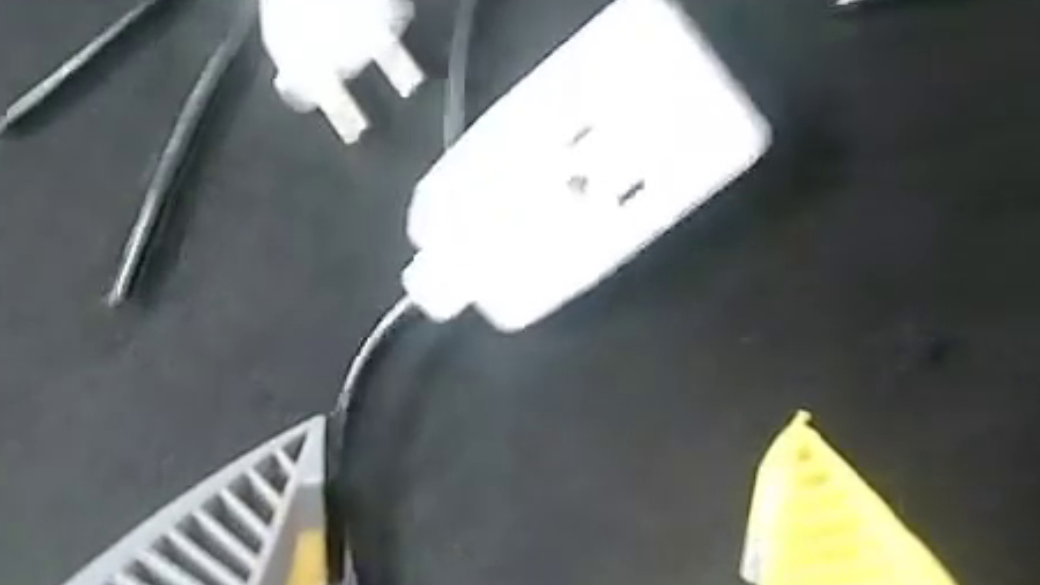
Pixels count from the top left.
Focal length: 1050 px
At full length, the socket measures close to 2.5in.
Of the socket and the loose plug, the camera is farther from the loose plug.
Width-wise, the socket comes in at 1.3in.
